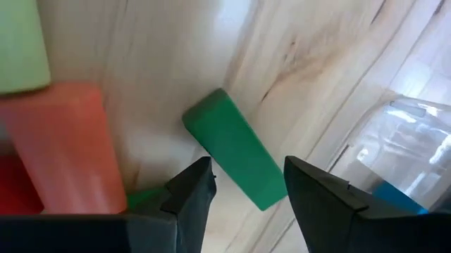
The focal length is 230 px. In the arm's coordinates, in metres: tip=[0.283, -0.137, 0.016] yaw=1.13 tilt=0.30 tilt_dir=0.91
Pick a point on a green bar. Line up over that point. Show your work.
Green bar: at (236, 149)
Going straight down, the gripper lands at: (247, 160)
Gap right in the image ≈ -0.007 m
Gap up in the image ≈ 0.007 m
Image right, in the arm's axes = (cos(yaw), sin(yaw)) = (cos(1.13), sin(1.13)) = (0.427, 0.904)
Image up, in the arm's axes = (-sin(yaw), cos(yaw)) = (-0.904, 0.427)
Move = gap right × image right + gap up × image up = -0.007 × (0.427, 0.904) + 0.007 × (-0.904, 0.427) = (-0.009, -0.003) m
Target = tip + move = (0.283, -0.137) + (-0.009, -0.003) = (0.274, -0.140) m
Distance to move = √((-0.009)² + (-0.003)²) = 0.009 m
Already lined up (within 0.02 m)? 0.009 < 0.02, so yes
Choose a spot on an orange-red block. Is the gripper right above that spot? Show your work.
Orange-red block: at (67, 143)
Going straight down, the gripper lands at: (247, 160)
Gap right in the image ≈ -0.071 m
Gap up in the image ≈ 0.024 m
Image right, in the arm's axes = (cos(yaw), sin(yaw)) = (cos(1.13), sin(1.13)) = (0.427, 0.904)
Image up, in the arm's axes = (-sin(yaw), cos(yaw)) = (-0.904, 0.427)
Move = gap right × image right + gap up × image up = -0.071 × (0.427, 0.904) + 0.024 × (-0.904, 0.427) = (-0.052, -0.054) m
Target = tip + move = (0.283, -0.137) + (-0.052, -0.054) = (0.231, -0.191) m
Distance to move = √((-0.052)² + (-0.054)²) = 0.075 m
Lined up (within 0.02 m)? 0.075 ≥ 0.02, so no
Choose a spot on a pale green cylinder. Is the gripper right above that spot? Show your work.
Pale green cylinder: at (20, 46)
Going straight down, the gripper lands at: (247, 160)
Gap right in the image ≈ -0.076 m
Gap up in the image ≈ 0.056 m
Image right, in the arm's axes = (cos(yaw), sin(yaw)) = (cos(1.13), sin(1.13)) = (0.427, 0.904)
Image up, in the arm's axes = (-sin(yaw), cos(yaw)) = (-0.904, 0.427)
Move = gap right × image right + gap up × image up = -0.076 × (0.427, 0.904) + 0.056 × (-0.904, 0.427) = (-0.083, -0.045) m
Target = tip + move = (0.283, -0.137) + (-0.083, -0.045) = (0.200, -0.182) m
Distance to move = √((-0.083)² + (-0.045)²) = 0.094 m
Lined up (within 0.02 m)? 0.094 ≥ 0.02, so no
